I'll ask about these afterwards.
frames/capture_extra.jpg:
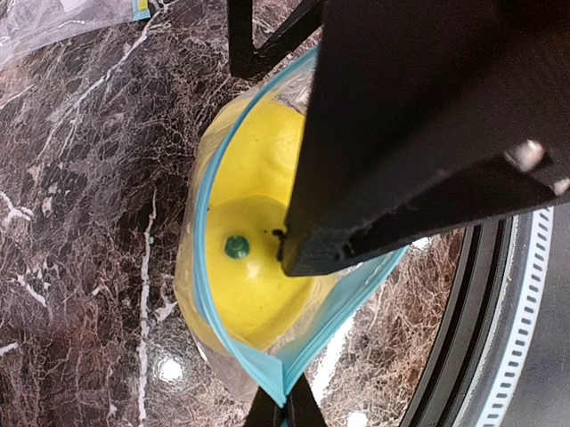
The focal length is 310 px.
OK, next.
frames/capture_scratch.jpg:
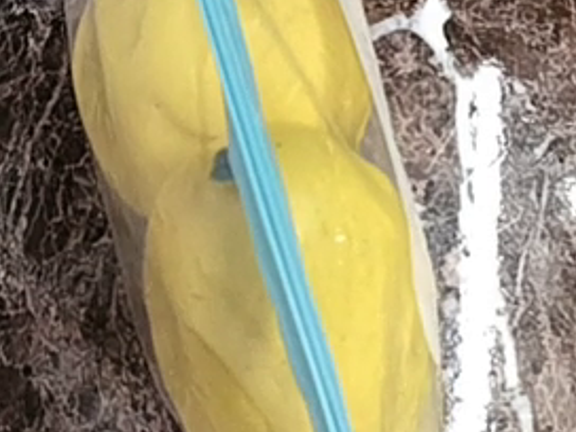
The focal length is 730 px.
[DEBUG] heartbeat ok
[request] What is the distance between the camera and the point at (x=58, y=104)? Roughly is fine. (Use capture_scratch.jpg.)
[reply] 220 millimetres
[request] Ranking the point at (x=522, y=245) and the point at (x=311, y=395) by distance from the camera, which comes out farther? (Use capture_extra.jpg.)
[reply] The point at (x=522, y=245)
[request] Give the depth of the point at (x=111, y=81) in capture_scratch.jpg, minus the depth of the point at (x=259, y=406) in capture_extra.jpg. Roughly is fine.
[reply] 88 millimetres
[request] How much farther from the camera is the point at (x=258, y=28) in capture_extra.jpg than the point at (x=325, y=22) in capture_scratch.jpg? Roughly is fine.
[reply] 85 millimetres
